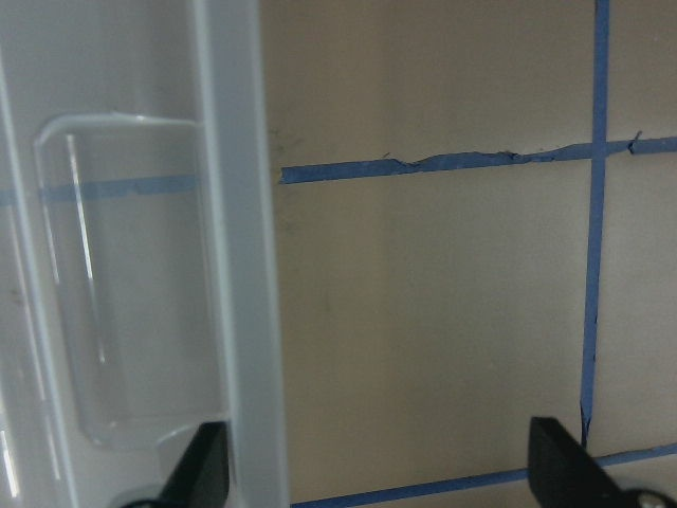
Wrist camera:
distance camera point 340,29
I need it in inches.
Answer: 11.3in.
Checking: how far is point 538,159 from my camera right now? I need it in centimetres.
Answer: 32.0cm.
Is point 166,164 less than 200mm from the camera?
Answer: Nope.
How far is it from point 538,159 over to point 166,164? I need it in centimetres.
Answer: 23.5cm.
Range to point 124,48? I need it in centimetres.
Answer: 27.6cm.
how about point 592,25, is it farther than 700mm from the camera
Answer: Nope.
